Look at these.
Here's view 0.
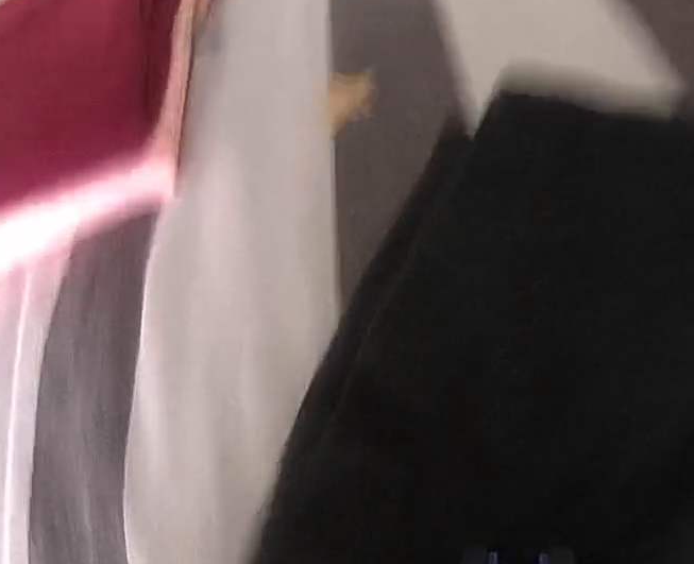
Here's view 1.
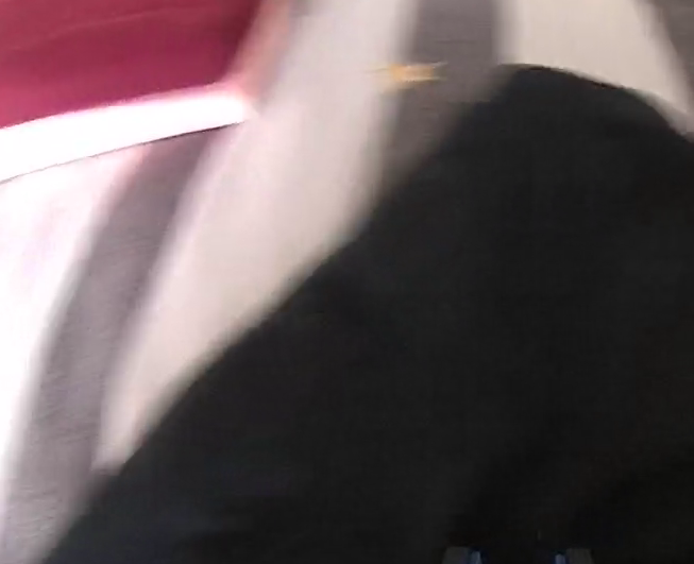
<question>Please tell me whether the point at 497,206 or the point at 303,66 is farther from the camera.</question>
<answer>point at 303,66</answer>
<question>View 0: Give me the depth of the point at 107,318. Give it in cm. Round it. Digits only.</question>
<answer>21</answer>
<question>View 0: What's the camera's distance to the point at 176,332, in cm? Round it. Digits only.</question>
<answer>19</answer>
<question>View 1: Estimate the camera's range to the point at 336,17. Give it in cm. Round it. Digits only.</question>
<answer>27</answer>
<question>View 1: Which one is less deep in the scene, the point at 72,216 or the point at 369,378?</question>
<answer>point at 369,378</answer>
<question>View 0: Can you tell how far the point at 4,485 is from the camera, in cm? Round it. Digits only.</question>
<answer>19</answer>
